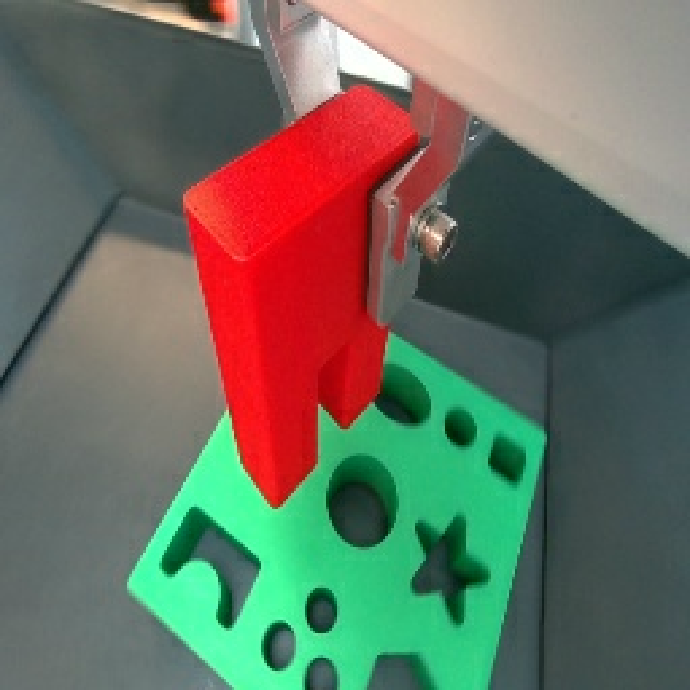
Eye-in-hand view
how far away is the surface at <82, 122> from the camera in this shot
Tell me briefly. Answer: About 17.6 inches.
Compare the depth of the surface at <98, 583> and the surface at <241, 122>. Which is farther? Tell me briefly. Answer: The surface at <241, 122>.
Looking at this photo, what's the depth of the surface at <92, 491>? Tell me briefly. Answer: About 13.8 inches from the camera.
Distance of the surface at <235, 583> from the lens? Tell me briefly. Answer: Looks like 12.9 inches.
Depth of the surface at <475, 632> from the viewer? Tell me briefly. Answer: Somewhere near 10.9 inches.
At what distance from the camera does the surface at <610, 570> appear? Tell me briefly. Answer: 12.0 inches from the camera.
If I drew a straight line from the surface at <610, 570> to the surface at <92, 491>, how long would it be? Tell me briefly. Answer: Roughly 16.1 inches.
